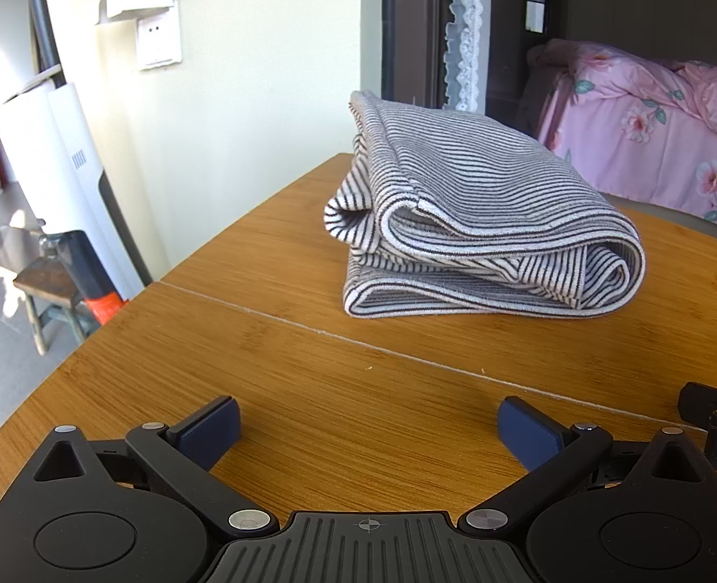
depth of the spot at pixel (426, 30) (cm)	48
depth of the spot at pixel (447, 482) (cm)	13
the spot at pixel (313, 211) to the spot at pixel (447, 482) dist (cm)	23
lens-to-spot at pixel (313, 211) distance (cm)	30
